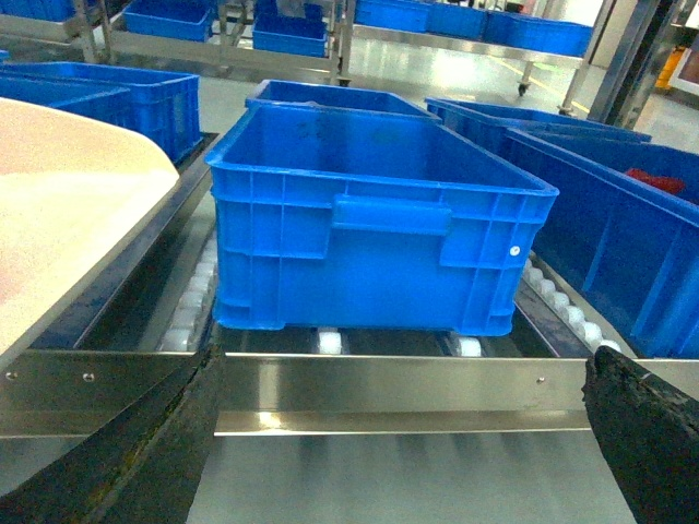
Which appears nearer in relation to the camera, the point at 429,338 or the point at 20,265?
the point at 20,265

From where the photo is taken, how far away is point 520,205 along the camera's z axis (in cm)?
40.8

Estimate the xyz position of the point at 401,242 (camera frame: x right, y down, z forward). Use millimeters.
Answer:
(42, -27, 411)

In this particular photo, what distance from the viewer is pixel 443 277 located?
439mm

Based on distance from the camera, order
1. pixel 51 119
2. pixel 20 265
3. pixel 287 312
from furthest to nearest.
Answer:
pixel 287 312, pixel 51 119, pixel 20 265

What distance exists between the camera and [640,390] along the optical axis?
0.272ft

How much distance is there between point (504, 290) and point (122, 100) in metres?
0.701

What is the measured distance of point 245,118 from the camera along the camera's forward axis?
2.050 ft

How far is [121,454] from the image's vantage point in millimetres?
67

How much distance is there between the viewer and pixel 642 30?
3.025 ft

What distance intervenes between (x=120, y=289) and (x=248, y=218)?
18.4cm

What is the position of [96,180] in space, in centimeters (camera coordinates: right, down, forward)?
(-18.2, -6.4, 30.5)

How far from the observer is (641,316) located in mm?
499

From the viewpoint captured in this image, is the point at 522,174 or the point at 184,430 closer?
the point at 184,430

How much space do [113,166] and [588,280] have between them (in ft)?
1.866

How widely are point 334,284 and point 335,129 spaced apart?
0.437 meters

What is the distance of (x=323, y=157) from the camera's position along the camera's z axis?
0.798 m
